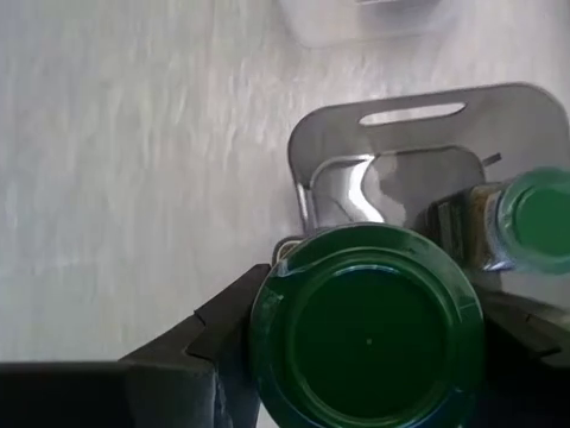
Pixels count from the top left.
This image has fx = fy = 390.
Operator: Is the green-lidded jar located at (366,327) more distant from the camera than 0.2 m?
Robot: No
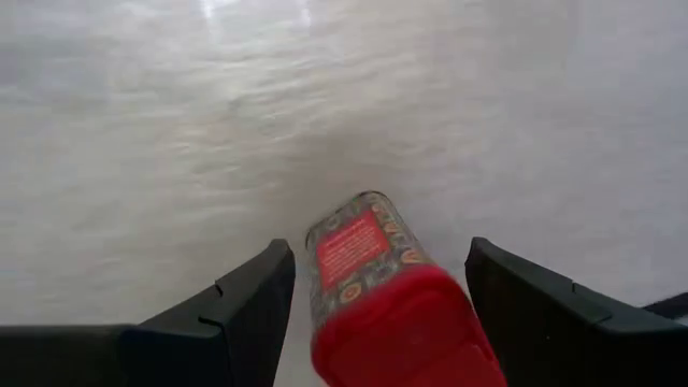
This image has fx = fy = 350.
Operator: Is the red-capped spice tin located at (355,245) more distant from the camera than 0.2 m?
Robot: No
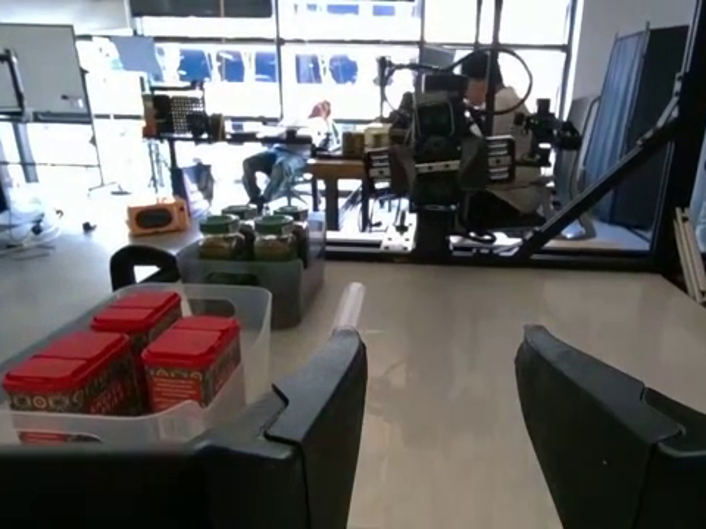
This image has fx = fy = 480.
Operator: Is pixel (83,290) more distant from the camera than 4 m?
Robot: No
